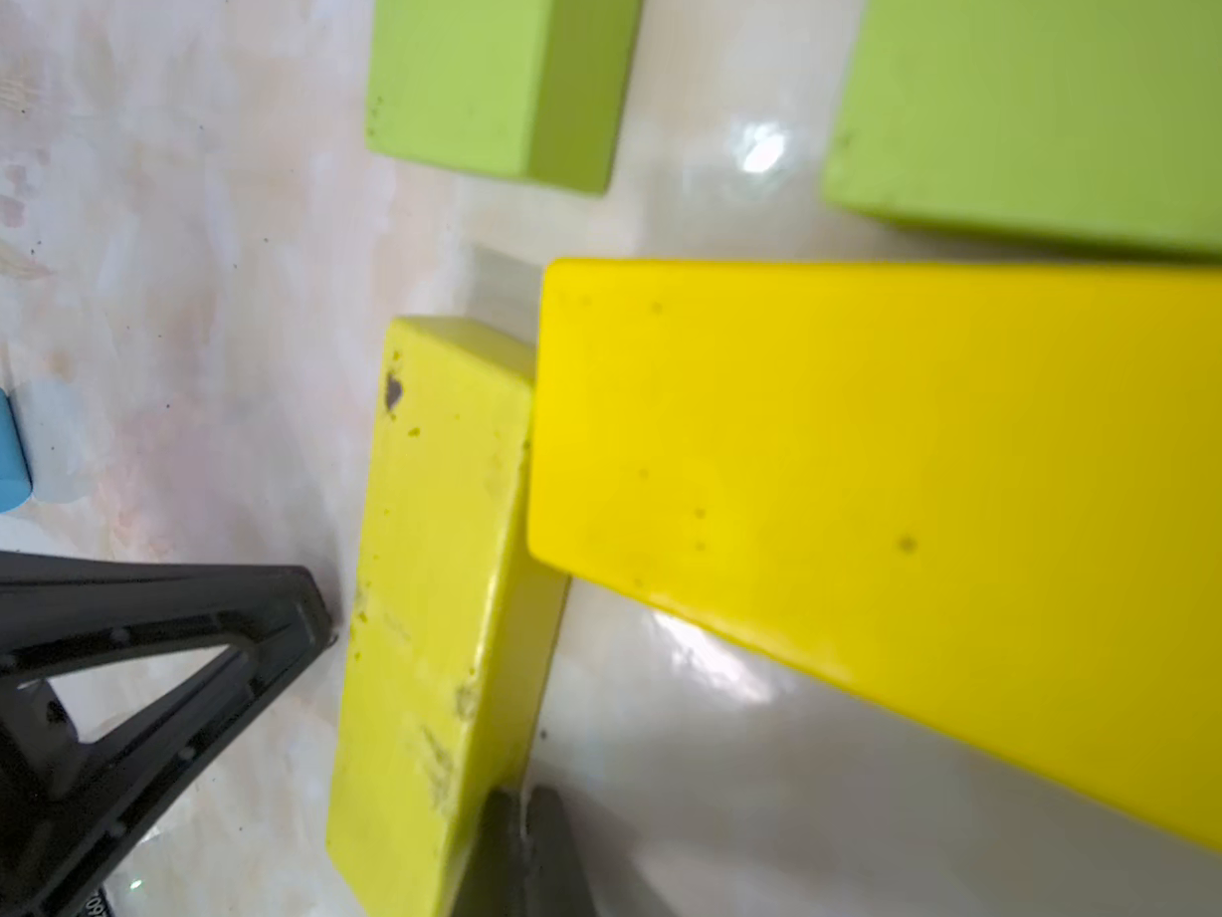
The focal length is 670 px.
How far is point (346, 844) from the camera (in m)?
0.102
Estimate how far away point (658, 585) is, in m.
0.062
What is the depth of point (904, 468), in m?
0.047
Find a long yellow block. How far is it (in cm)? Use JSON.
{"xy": [459, 606], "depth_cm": 8.0}
